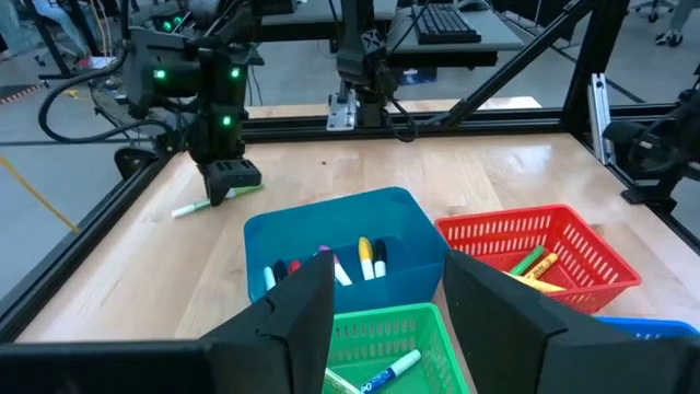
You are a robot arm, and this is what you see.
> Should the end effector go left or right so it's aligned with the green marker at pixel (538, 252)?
right
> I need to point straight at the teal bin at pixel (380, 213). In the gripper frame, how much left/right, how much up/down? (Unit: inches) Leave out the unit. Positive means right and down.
0.8, 4.0
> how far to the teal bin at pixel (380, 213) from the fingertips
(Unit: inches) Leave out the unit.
12.1
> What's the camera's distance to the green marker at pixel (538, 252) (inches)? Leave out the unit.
15.4
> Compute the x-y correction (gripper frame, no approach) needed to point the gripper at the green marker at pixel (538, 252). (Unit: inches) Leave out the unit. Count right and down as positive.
7.7, 5.2
